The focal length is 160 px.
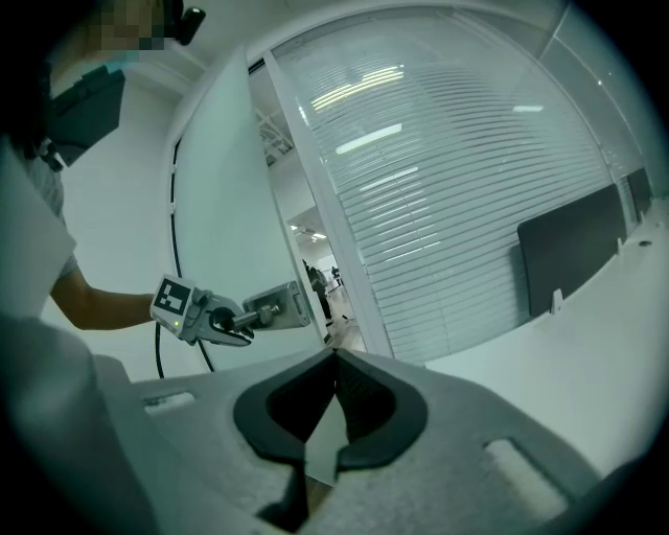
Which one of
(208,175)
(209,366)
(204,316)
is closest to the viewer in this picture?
(204,316)

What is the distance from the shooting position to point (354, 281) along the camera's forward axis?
1.186 feet

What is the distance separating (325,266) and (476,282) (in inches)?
101.31

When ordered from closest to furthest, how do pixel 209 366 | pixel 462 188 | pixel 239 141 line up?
pixel 462 188 → pixel 239 141 → pixel 209 366

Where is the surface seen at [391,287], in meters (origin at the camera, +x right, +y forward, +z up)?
(0.126, 0.348, -0.047)

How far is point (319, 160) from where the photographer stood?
1.202 feet

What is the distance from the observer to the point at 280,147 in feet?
6.57

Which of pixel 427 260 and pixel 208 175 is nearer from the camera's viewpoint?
pixel 427 260

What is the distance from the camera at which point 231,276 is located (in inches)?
19.84

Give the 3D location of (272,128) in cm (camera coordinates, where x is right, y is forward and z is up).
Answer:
(-87.2, 162.1, 189.1)

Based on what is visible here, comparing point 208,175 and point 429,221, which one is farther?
point 208,175

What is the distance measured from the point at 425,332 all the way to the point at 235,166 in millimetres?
807

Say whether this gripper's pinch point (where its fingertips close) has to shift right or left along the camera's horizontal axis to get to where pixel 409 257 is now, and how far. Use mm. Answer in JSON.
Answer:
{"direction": "right", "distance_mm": 168}

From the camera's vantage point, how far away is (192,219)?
1.891 ft

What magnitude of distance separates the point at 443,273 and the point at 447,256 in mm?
38

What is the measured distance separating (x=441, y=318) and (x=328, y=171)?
0.45 m

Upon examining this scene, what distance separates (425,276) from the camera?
323 mm

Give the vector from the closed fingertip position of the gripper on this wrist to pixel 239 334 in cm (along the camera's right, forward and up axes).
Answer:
(-18.4, 16.1, -8.0)

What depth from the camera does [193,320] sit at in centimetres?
22.0

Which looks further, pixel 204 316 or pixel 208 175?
pixel 208 175

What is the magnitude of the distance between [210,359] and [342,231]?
936 mm

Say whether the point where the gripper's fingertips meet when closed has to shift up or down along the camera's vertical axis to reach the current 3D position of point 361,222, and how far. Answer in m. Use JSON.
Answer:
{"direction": "up", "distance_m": 0.160}

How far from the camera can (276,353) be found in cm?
48.9

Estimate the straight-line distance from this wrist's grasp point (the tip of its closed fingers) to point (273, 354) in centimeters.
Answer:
51.1

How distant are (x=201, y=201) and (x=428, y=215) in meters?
0.87

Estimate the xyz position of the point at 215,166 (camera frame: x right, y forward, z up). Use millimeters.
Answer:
(-518, 506, 433)

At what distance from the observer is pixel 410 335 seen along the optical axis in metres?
0.34
